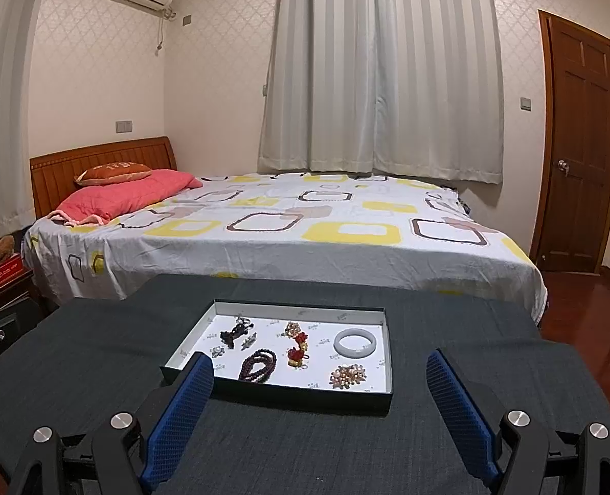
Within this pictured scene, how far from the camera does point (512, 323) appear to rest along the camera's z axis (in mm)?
522

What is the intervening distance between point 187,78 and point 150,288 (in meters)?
2.056

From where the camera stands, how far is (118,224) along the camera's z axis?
1113 mm

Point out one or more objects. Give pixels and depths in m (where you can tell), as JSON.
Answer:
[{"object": "dark bead bracelet", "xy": [257, 365]}, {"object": "wooden door", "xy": [577, 145]}, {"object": "bed", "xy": [275, 232], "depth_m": 0.874}, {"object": "pale bangle", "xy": [356, 342]}, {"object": "black clip", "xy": [234, 333], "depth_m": 0.523}]

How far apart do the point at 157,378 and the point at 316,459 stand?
0.273m

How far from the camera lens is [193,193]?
65.79 inches

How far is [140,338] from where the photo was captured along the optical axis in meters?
0.509

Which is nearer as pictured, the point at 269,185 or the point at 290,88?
the point at 269,185

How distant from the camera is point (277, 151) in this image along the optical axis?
2092mm

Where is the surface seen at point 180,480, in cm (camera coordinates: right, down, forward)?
(-14.3, 25.2, 25.4)

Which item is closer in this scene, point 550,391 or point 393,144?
point 550,391

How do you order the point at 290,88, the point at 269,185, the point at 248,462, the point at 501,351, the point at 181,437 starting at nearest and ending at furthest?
the point at 181,437 → the point at 248,462 → the point at 501,351 → the point at 269,185 → the point at 290,88

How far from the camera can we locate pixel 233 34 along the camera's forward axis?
6.330ft

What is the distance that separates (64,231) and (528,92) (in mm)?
2785

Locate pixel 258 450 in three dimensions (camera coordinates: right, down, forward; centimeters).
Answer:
(-5.6, 23.1, 30.1)

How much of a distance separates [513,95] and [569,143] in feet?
1.789

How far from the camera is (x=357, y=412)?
354 millimetres

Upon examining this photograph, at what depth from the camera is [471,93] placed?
1.639 m
